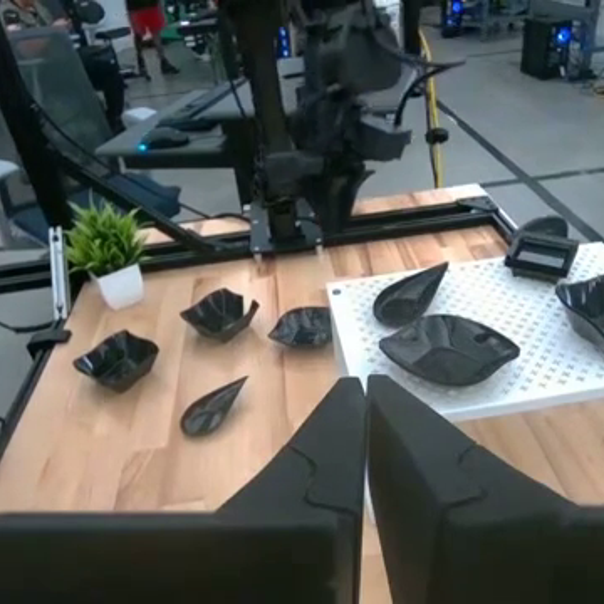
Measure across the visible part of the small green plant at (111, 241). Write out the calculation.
Real size ≈ 10.6 cm
Opposite edges: (68, 239), (144, 243)
Size in the image = √((144 − 68)² + (243 − 239)²) = 76 px
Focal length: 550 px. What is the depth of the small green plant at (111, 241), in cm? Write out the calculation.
Distance = focal length × real size / size in the image = 550 × 10.6 / 76 = 76.7 cm
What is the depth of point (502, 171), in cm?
319.3
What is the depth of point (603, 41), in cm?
467.9
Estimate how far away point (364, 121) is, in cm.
54.9
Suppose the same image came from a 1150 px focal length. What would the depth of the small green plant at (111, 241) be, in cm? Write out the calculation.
Distance = focal length × real size / size in the image = 1150 × 10.6 / 76 = 160.4 cm
